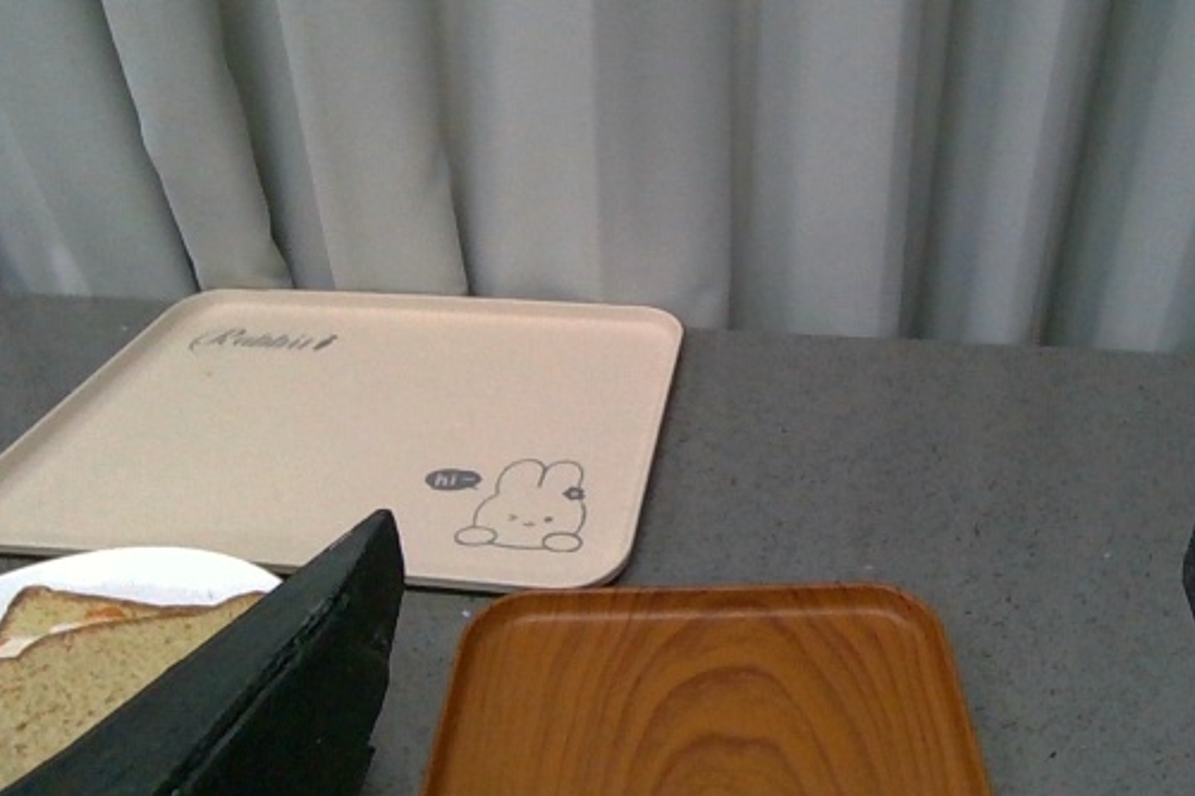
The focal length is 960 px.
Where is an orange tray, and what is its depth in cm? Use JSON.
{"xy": [634, 732], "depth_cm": 40.6}
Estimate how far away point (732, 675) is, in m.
0.430
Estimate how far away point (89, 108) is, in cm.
64.5
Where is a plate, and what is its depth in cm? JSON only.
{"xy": [130, 572], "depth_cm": 45.3}
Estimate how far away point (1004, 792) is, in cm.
38.2
